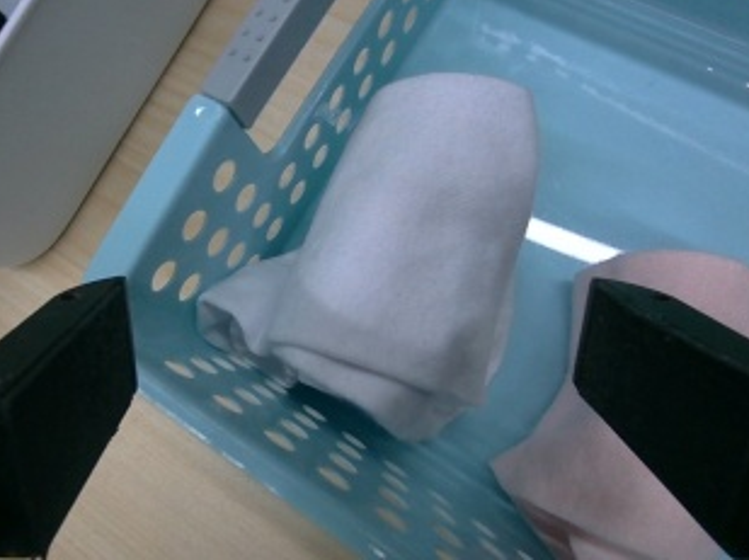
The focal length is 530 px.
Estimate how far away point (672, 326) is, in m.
0.08
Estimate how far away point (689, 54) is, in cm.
18.8
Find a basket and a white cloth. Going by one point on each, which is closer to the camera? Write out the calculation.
Basket: pixel (667, 66), depth ≈ 18.9 cm
White cloth: pixel (369, 316), depth ≈ 12.3 cm
Depths: 12.3 < 18.9
Closer: white cloth
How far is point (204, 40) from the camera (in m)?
0.22
